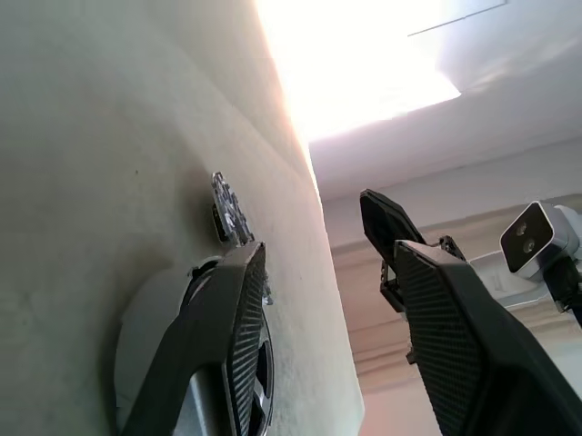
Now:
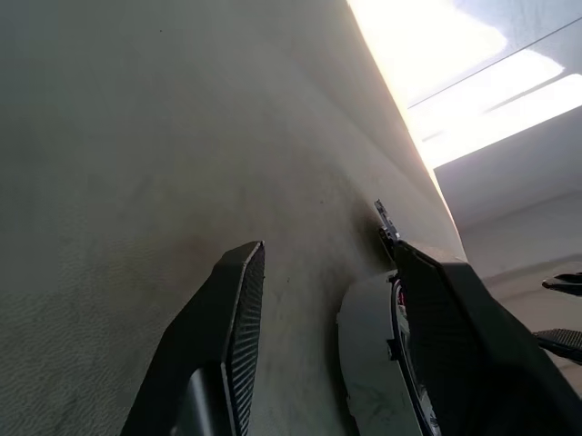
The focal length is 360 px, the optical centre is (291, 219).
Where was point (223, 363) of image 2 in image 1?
on the gripper
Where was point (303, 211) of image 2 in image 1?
[101, 183]
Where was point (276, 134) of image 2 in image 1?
[75, 83]
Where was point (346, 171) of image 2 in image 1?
[187, 136]
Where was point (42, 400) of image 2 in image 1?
out of view
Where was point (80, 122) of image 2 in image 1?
out of view
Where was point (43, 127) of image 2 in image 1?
out of view
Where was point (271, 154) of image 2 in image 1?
[57, 108]
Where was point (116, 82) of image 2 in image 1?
out of view
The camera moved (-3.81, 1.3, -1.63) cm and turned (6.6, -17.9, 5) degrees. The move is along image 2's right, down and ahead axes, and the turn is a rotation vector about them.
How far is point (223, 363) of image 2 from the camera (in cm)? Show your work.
Match in image 1: it moves with the camera, so can't triangulate
Depth ≈ 6.1 cm
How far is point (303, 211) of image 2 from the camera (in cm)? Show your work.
Match in image 1: (101, 183)
Lens distortion: small
Corrected for the turn = (101, 183) rotated by (-6.6, 17.9, -5) degrees = (228, 237)
Parallax in x = 228 − 303 = -75 px
Pixels from centre = 228 − 291 = -63 px
Depth = (focal length × move right − pixels from centre × move ahead) ÷ parallax = (360 × (-3.81) − (-63) × (-1.63)) ÷ (-75) = (-1371.6 − 102.69) ÷ (-75) = -1474.29 ÷ (-75) = 19.7 cm
